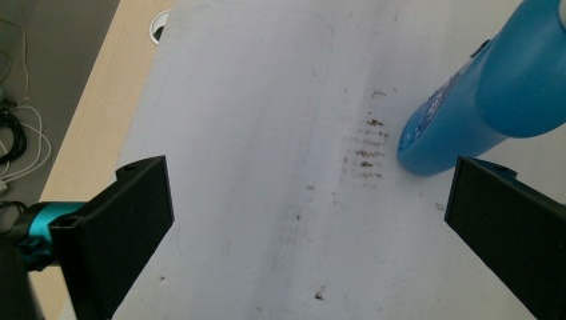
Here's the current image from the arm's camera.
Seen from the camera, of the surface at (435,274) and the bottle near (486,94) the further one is the surface at (435,274).
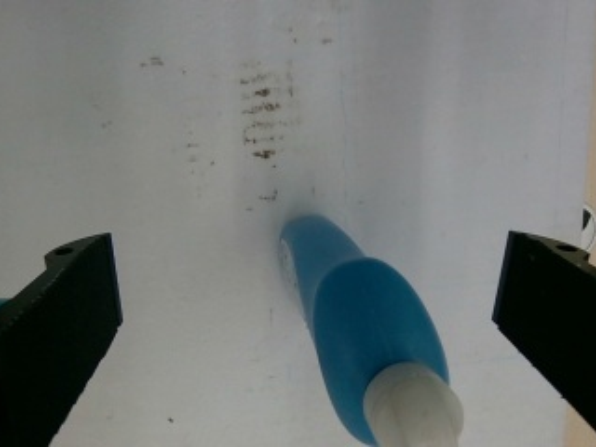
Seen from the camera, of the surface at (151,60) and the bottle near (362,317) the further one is the surface at (151,60).
